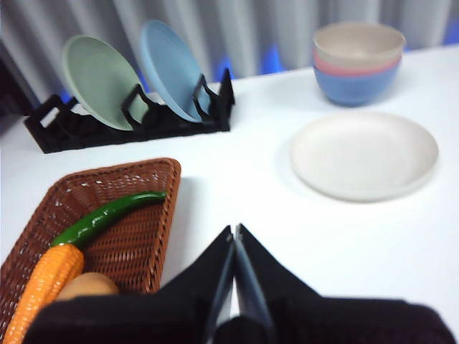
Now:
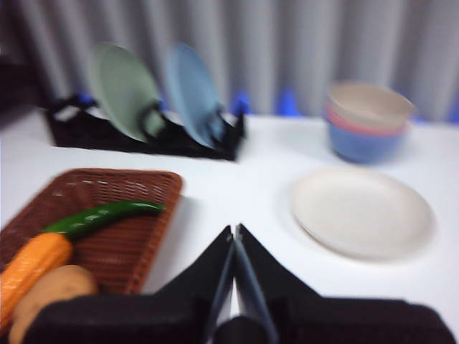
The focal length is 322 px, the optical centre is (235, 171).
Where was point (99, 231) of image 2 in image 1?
[107, 231]
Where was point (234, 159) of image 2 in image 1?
[228, 129]
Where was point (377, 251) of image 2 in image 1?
[387, 194]
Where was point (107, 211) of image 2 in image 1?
[110, 210]
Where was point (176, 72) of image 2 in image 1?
[147, 50]
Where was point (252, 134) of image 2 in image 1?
[241, 98]
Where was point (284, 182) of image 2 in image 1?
[281, 142]
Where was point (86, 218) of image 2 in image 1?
[91, 222]
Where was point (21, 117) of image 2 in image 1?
[6, 131]
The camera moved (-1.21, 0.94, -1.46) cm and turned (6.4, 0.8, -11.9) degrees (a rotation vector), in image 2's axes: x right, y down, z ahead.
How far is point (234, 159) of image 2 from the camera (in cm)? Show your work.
In image 1: (228, 129)
Lens distortion: small
With the camera's turn undone = (228, 129) rotated by (-6.4, -0.8, 11.9) degrees = (229, 164)
Shift in x = 229 - 234 = -5 px, too small to triangulate
Estimated depth ≈ 63.3 cm
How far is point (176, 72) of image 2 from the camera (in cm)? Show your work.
In image 1: (147, 50)
Lens distortion: small
With the camera's turn undone = (147, 50) rotated by (-6.4, -0.8, 11.9) degrees = (168, 74)
Shift in x = 168 - 176 = -8 px, too small to triangulate
Estimated depth ≈ 56.9 cm
